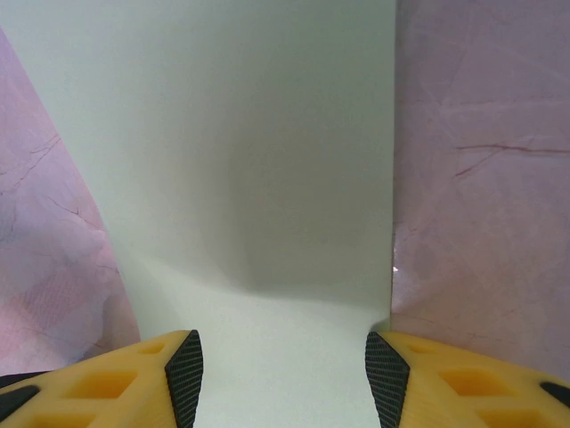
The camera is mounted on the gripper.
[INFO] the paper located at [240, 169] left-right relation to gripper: Left
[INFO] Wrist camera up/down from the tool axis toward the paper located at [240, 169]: Up
